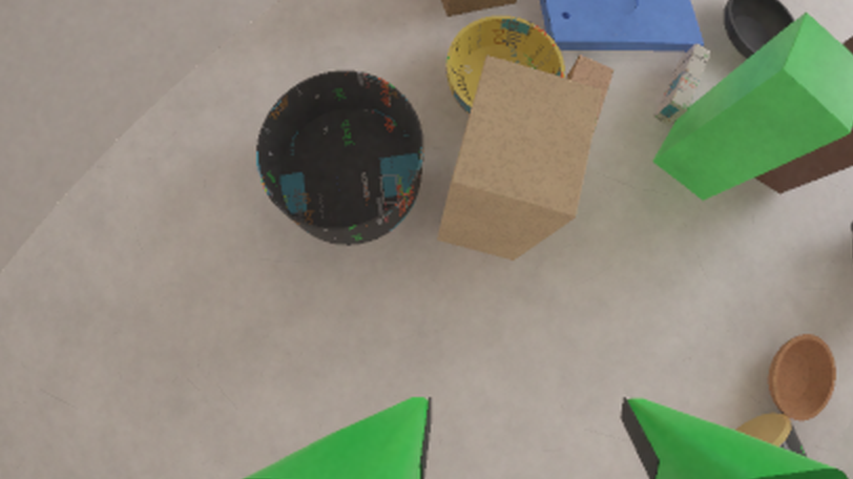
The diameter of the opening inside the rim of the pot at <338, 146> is 4.9 inches.
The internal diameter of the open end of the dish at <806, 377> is 3.0 inches.
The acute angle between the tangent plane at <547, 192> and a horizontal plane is 0 degrees.
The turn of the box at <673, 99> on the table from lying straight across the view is 61 degrees.
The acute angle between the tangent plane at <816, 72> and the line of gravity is 90 degrees.
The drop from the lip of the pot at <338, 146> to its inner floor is 2.8 inches.
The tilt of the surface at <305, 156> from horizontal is 0 degrees.
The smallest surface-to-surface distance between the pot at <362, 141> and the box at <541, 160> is 1.0 inches.
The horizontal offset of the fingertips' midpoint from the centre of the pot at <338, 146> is 6.9 inches.
